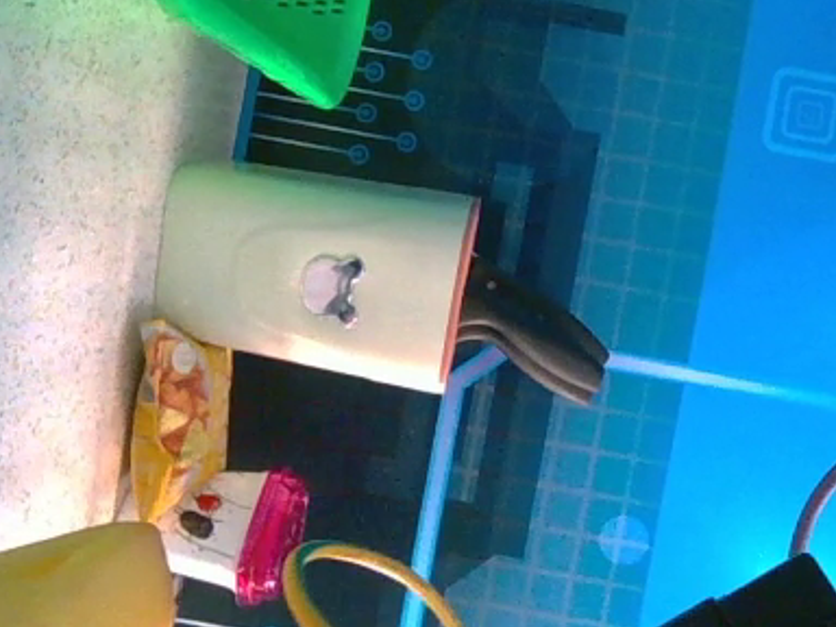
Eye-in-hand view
true length of the snack packet at pixel (183, 390) ... 109 mm.
